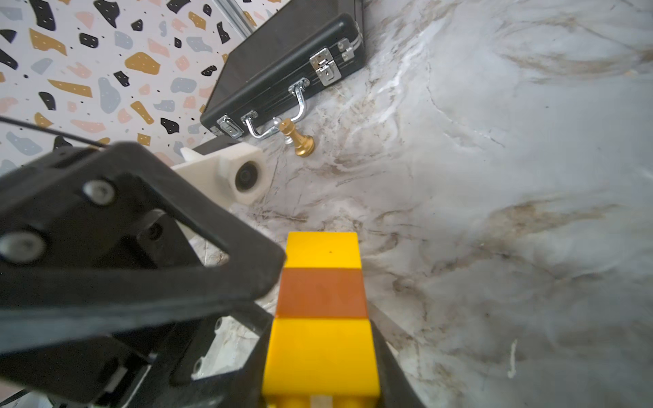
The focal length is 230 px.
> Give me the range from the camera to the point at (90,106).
Maybe 47.3 cm.
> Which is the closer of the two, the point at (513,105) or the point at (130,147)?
That's the point at (130,147).
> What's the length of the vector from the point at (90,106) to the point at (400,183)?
It comes to 63.6 cm.
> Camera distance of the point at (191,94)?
Around 58.9 cm.
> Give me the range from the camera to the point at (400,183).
The depth is 20.2 cm.
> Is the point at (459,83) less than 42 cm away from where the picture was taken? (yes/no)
Yes
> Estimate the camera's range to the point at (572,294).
The depth is 11.8 cm.
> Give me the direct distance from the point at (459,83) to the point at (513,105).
5.4 cm or so.
